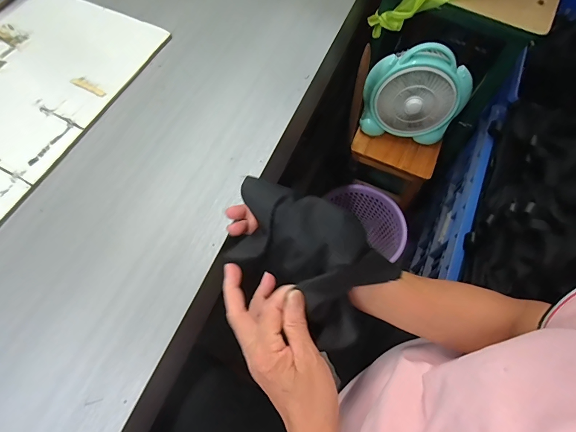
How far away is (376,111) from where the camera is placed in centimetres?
86.1

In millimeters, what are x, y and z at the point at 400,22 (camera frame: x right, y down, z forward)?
(244, -419, 745)

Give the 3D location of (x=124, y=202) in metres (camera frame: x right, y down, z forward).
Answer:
(-0.241, -0.020, 0.507)

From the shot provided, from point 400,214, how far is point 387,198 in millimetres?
60

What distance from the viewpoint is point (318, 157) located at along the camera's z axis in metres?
1.03

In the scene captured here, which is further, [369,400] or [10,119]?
[10,119]

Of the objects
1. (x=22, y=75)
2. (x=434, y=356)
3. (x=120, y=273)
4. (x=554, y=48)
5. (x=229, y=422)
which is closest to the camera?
(x=434, y=356)

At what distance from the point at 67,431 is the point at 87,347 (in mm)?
87

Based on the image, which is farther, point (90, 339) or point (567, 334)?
point (90, 339)

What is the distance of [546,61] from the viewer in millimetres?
1082

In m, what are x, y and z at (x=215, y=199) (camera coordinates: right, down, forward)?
(-0.108, -0.024, 0.511)

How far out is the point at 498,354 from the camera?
266mm

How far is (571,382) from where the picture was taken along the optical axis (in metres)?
0.20

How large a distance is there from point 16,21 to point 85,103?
252 mm

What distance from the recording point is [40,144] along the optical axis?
525mm

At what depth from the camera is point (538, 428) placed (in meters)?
0.20

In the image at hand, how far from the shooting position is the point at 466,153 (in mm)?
1011

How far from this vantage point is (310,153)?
1026mm

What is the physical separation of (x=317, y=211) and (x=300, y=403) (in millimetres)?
176

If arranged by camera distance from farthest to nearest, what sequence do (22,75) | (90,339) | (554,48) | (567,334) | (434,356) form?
1. (554,48)
2. (22,75)
3. (90,339)
4. (434,356)
5. (567,334)

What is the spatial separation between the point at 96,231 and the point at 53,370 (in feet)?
0.59

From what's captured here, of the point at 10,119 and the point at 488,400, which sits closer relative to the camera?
the point at 488,400

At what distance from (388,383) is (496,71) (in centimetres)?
96.9
